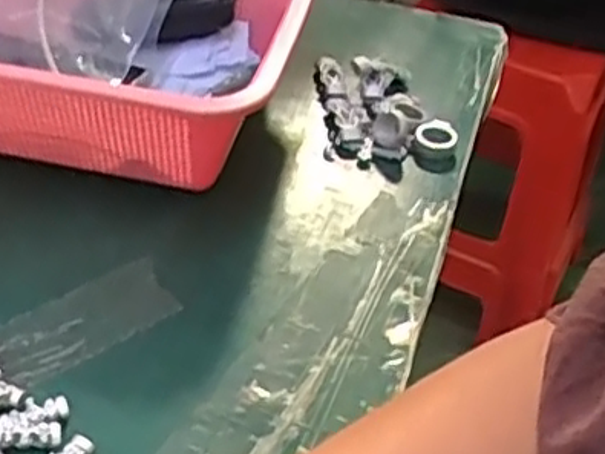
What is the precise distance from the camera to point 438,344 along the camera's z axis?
1.41 meters

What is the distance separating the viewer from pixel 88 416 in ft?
1.23

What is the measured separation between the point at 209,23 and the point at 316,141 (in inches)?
4.67

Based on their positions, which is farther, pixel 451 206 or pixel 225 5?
pixel 225 5

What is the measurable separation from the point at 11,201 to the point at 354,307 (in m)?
0.20

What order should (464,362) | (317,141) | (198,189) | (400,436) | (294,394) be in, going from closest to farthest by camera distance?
(400,436), (464,362), (294,394), (198,189), (317,141)

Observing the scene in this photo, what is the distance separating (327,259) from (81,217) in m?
0.14

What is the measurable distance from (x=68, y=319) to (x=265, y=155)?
0.18m

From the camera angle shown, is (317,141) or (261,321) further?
(317,141)

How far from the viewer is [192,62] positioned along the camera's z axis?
563 mm

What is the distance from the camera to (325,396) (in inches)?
15.85

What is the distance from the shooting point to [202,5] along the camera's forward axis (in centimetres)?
59.3

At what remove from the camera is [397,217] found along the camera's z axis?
0.51m

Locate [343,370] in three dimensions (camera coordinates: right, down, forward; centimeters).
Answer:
(1.9, 6.7, 41.6)

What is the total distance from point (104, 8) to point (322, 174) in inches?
6.89

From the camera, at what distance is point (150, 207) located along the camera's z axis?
1.634 ft

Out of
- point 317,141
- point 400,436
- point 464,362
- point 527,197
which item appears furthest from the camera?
point 527,197

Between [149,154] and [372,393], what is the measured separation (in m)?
0.17

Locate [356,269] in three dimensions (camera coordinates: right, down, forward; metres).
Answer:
(0.028, 0.022, 0.472)

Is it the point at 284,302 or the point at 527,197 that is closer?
the point at 284,302

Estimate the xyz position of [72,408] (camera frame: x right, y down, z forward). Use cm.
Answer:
(-10.0, 7.9, 37.6)

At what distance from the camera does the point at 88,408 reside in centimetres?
37.7

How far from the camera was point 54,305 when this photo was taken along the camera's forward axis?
427mm
